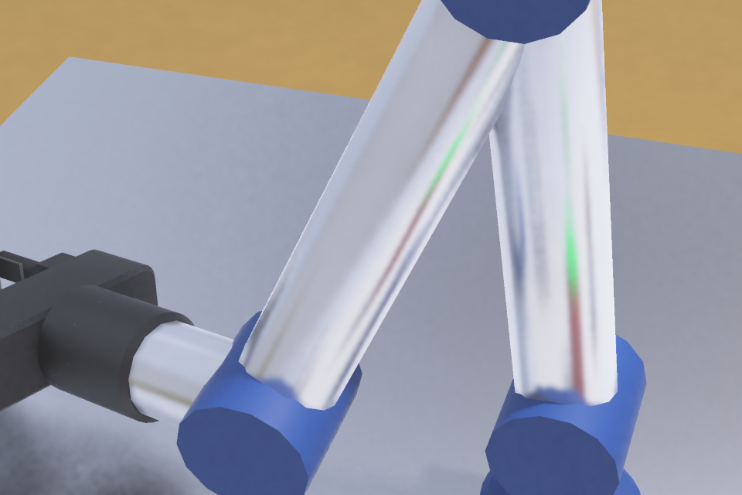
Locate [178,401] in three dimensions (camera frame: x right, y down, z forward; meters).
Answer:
(-0.090, 0.072, 0.623)

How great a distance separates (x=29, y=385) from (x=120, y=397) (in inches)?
2.50

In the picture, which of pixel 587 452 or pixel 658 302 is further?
pixel 658 302

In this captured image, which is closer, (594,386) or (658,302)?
(594,386)

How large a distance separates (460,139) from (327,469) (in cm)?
29.3

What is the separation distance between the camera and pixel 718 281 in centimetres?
87.8

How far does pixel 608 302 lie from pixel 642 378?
0.083 meters

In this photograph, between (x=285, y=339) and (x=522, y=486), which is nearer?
(x=285, y=339)

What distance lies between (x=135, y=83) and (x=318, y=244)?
0.588 metres

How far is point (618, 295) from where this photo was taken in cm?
87.0

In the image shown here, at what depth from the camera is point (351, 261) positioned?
55.3cm

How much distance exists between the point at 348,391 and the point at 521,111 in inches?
6.72

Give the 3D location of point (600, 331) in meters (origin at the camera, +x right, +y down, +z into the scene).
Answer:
(0.104, 0.038, 0.599)

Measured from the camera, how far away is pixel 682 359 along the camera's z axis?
820mm

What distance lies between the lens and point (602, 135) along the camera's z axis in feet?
1.794

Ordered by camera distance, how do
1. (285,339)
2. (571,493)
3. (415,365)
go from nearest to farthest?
(285,339), (571,493), (415,365)

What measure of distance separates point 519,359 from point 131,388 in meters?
0.187

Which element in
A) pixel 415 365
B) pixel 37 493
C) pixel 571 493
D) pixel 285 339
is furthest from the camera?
pixel 415 365

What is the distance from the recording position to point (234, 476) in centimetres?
60.5

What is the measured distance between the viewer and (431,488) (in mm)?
744

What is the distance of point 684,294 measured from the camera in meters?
0.869

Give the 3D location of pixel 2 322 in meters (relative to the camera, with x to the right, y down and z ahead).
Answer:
(-0.185, 0.038, 0.668)

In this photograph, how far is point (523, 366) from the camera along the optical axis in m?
0.615
